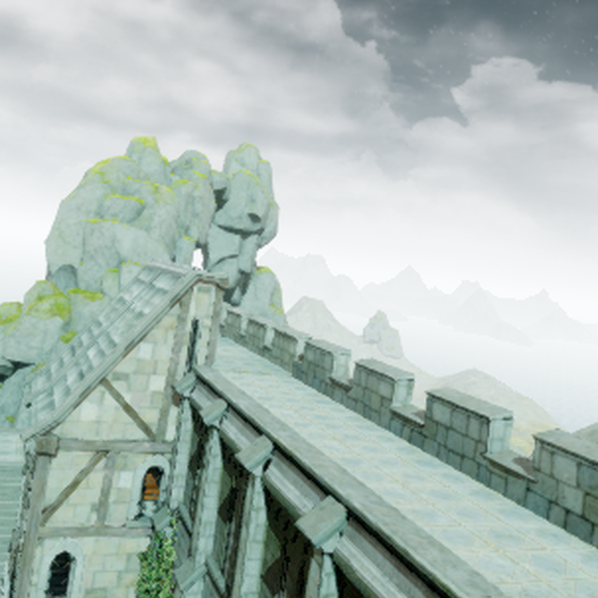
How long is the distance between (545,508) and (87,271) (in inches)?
1199

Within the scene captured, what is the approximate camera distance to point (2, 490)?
91.9ft

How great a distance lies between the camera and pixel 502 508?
42.2ft

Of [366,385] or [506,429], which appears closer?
[506,429]

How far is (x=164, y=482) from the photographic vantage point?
2284cm

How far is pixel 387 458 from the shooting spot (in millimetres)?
15025

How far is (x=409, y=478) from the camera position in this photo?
13810 millimetres

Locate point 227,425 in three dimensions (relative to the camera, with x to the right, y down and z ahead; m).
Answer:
(-2.05, 3.44, 18.37)

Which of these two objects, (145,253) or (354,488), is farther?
(145,253)

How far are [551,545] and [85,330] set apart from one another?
22476 millimetres

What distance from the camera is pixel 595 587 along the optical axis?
10027 mm

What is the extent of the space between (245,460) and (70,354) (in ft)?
49.5

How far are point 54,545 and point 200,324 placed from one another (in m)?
8.44

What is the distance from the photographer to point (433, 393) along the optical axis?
1597cm

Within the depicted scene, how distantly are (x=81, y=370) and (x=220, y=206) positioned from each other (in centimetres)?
3391

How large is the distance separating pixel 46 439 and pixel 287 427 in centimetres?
934

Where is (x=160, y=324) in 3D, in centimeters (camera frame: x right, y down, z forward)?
(-488, 81, 2223)

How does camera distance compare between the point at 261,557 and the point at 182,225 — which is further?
the point at 182,225

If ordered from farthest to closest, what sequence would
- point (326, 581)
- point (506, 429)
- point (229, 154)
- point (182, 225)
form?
point (229, 154) → point (182, 225) → point (506, 429) → point (326, 581)

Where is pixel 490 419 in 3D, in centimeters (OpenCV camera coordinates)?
(403, 247, 1412)

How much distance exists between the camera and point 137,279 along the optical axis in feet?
95.7

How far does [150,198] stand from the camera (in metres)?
38.4

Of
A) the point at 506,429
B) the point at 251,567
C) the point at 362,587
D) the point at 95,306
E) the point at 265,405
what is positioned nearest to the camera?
the point at 362,587
